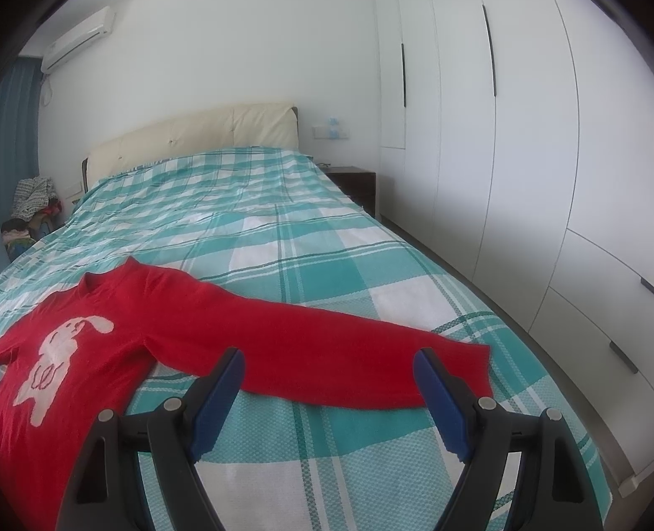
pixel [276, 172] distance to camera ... 120.8 cm
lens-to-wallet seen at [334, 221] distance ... Wallet not visible
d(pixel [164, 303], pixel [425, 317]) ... 31.1 cm
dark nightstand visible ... 1
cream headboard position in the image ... [190, 136]
